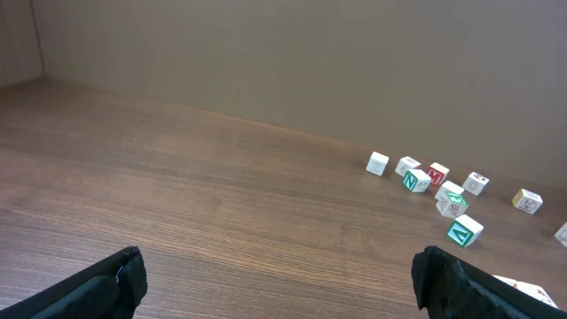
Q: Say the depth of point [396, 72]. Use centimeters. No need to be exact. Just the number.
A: 56
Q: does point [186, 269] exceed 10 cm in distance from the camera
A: Yes
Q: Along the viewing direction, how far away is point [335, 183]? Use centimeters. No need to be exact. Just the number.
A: 48
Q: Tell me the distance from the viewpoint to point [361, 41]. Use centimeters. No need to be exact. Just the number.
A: 54
